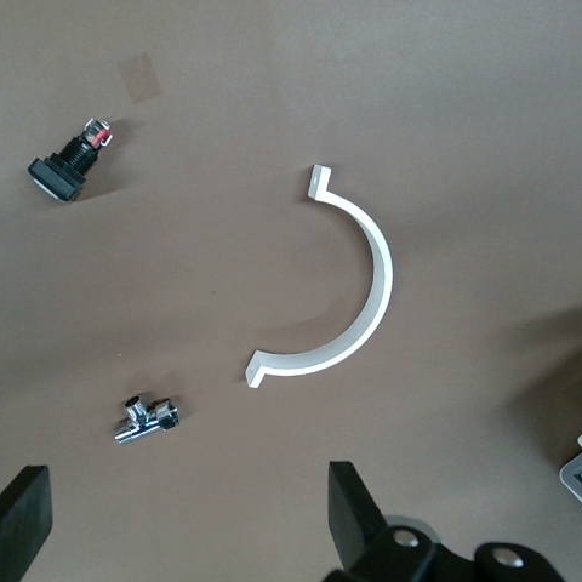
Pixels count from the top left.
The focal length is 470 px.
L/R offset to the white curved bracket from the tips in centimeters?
6.0 to the right
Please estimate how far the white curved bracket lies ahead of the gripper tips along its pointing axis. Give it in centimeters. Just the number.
24.9
